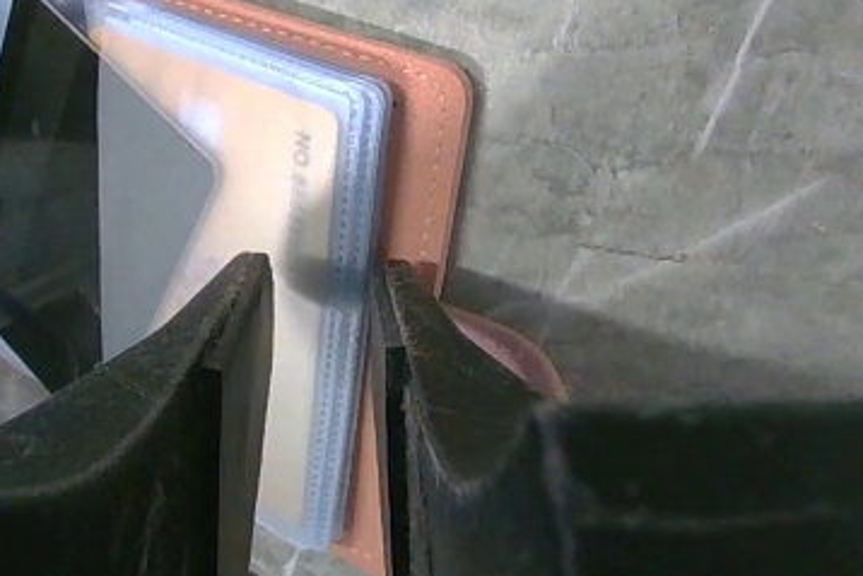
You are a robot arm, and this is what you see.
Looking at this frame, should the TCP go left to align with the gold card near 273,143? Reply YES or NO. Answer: YES.
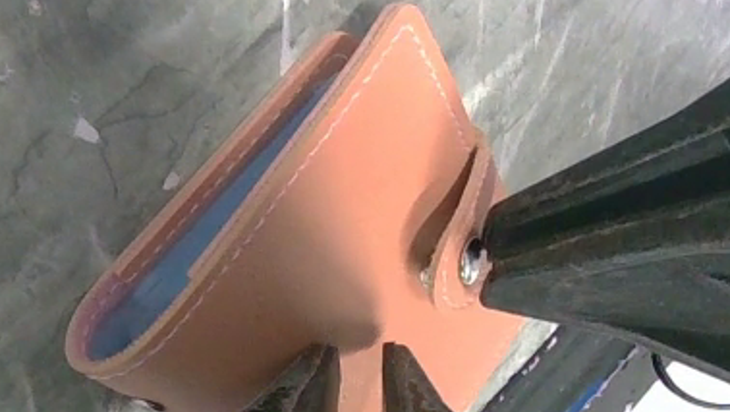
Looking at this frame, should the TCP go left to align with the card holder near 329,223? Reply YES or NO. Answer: YES.
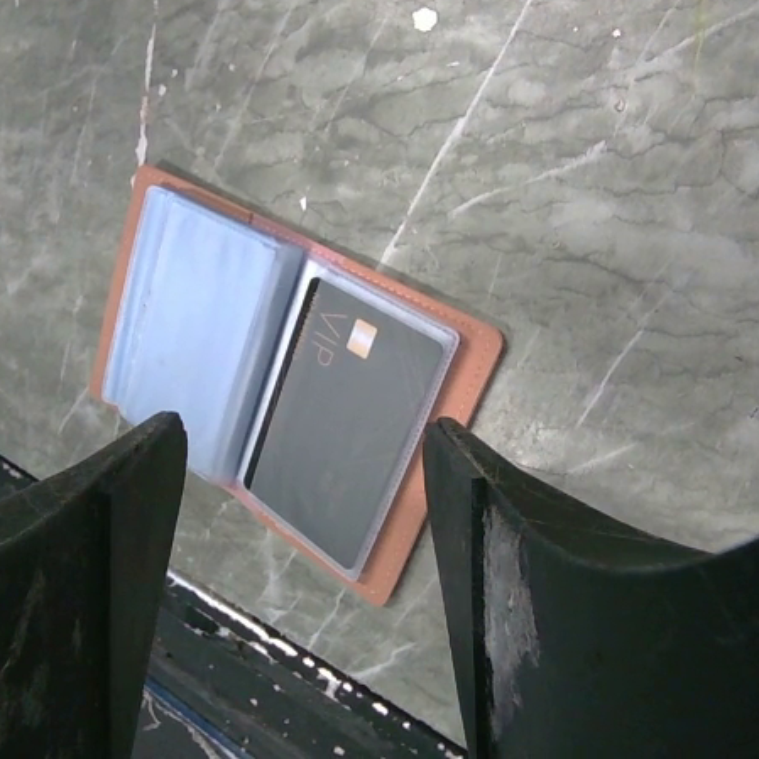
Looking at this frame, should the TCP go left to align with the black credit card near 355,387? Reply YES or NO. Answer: NO.
